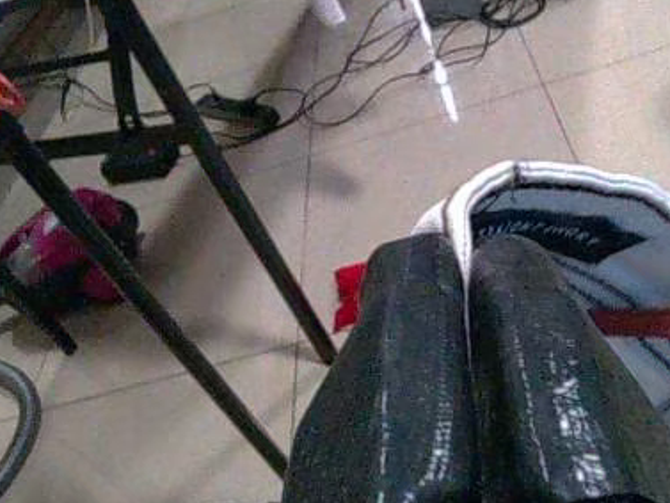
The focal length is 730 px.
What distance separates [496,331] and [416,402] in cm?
1.5

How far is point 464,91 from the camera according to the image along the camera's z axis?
154.4 cm

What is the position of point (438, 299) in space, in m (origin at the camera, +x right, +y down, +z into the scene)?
(0.011, 0.005, 0.074)

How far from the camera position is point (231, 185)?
93.7cm

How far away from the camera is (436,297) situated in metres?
0.07

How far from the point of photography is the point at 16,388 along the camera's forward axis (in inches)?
53.88

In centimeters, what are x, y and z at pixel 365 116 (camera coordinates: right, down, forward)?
(6.9, -30.7, 162.1)

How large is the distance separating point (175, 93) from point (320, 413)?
2.619ft

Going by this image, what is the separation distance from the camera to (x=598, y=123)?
131.9cm

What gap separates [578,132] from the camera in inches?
52.05

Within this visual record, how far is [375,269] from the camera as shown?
0.286 ft

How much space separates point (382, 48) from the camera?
5.874 ft

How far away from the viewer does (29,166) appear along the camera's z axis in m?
0.69

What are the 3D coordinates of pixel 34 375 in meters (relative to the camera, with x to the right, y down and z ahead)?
(-0.568, 0.234, 1.442)

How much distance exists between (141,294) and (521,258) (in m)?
0.71

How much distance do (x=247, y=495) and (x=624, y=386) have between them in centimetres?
107.7
